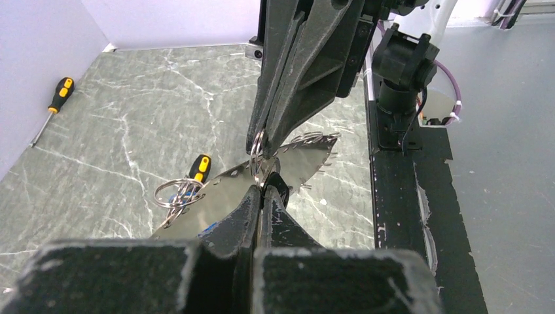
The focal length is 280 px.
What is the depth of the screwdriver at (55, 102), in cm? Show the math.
Real size ≈ 18.3 cm
Edges: (30, 145), (70, 78)
Size in pixels = √((70 - 30)² + (145 - 78)²) = 78 px
Distance from the camera = focal length · real size / size in pixels = 280 · 18.3 / 78 = 65.7 cm
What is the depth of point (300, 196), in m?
0.448
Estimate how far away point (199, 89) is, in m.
0.633
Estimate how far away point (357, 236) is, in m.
0.400
